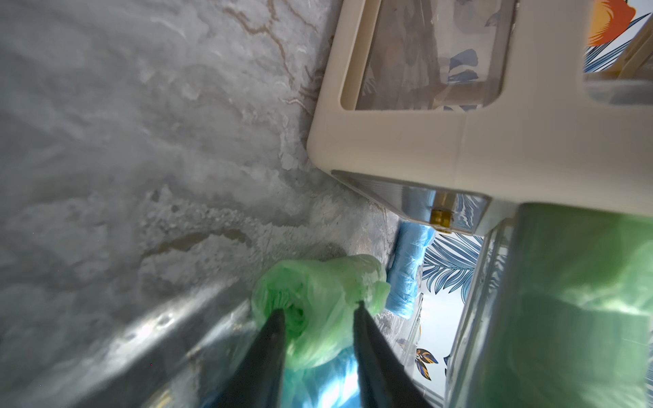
How deep is the blue roll at pixel (x=416, y=237) relative to the fingertips, in the gripper's pointing direction? Write numbers in words. Seven inches.
For alignment with the blue roll at pixel (x=416, y=237), would you move the gripper left or right? Right.
